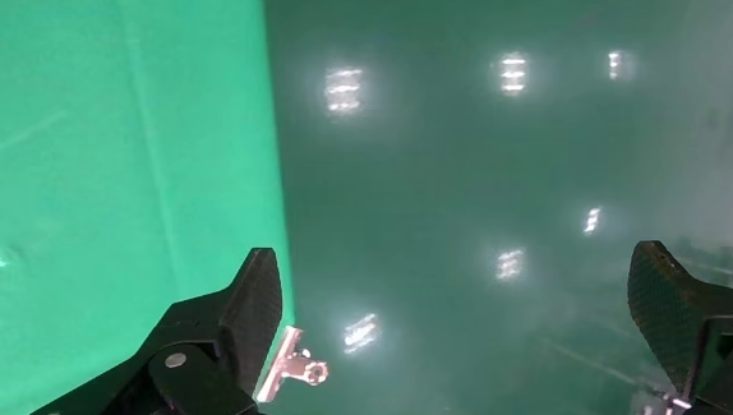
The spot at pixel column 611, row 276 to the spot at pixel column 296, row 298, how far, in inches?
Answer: 27.7
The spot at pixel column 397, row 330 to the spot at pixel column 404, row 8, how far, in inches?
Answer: 13.6
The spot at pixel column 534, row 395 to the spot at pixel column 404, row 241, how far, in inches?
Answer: 18.3
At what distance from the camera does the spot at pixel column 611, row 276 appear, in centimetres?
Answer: 99.9
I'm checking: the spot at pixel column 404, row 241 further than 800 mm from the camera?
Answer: No.
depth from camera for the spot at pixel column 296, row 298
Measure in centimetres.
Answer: 53.1
